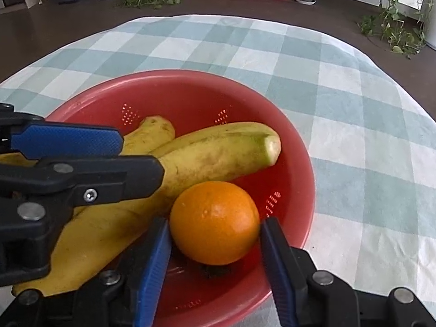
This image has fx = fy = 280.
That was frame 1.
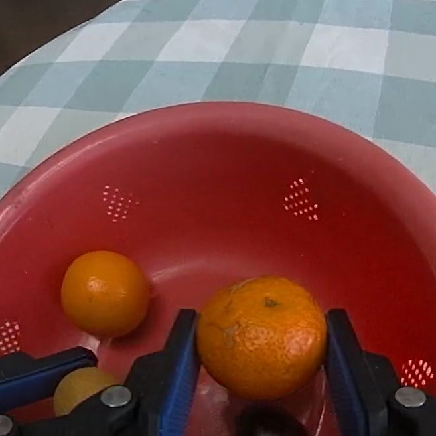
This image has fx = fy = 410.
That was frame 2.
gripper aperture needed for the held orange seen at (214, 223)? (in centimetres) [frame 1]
3.6 centimetres
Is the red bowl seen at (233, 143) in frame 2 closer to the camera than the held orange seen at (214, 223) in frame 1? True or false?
false
